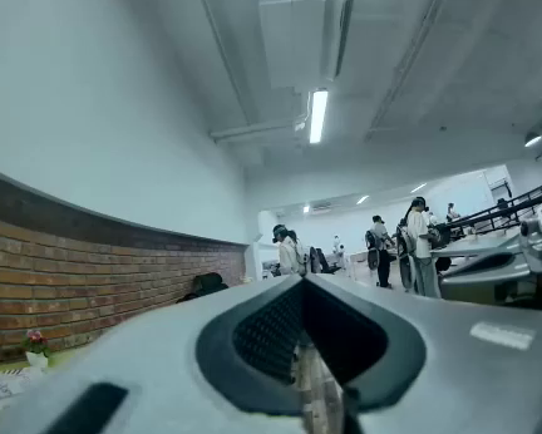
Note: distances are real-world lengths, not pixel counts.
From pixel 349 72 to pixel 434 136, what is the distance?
3.321 meters

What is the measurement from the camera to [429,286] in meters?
1.995

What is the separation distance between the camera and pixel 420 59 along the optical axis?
1618 millimetres

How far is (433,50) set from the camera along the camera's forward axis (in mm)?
1419

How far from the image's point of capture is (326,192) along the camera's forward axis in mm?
3861

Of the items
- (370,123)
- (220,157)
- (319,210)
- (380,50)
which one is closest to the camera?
(380,50)

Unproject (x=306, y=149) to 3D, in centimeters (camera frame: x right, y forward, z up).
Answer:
(79.1, 400.7, 150.2)

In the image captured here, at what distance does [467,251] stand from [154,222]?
299.5 centimetres

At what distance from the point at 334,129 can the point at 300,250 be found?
8.449 ft

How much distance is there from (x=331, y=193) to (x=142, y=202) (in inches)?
136.13

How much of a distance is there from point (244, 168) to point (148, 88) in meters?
3.030

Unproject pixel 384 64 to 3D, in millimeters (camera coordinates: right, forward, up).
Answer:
(1546, 1800, 2076)

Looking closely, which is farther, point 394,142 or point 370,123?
point 394,142

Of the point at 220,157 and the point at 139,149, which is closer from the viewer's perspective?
the point at 139,149

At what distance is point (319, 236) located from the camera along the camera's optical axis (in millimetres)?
4978

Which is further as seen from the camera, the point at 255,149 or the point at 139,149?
the point at 255,149

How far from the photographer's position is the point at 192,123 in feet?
6.147

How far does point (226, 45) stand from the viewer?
1.475m

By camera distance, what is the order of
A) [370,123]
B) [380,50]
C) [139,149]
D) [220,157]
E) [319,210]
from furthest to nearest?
[319,210] > [370,123] > [220,157] > [380,50] > [139,149]

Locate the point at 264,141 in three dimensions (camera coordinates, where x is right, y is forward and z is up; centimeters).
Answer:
(-14.3, 319.4, 134.2)

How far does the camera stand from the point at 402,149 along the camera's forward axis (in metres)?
3.659

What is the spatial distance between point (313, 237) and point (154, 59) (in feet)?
15.608

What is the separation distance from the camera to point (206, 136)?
2.252 meters
